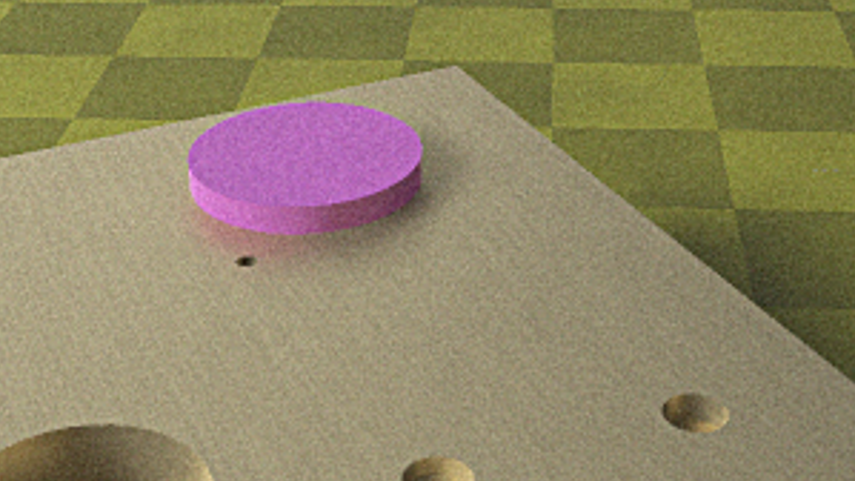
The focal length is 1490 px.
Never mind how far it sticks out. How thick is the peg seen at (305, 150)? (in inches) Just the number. 1.9
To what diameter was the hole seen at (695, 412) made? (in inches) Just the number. 0.4
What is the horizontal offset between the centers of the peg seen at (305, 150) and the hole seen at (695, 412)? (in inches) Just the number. 4.2
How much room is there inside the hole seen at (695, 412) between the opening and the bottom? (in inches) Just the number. 0.2
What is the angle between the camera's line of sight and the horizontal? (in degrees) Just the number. 30
